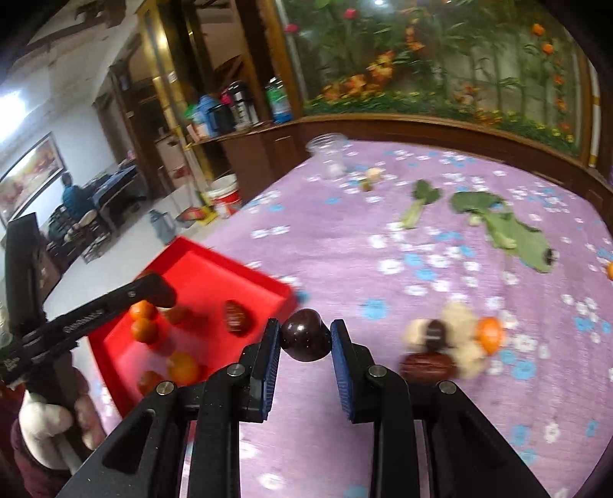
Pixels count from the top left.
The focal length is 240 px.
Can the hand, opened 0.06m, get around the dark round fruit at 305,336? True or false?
True
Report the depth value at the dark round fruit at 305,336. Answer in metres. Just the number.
0.111
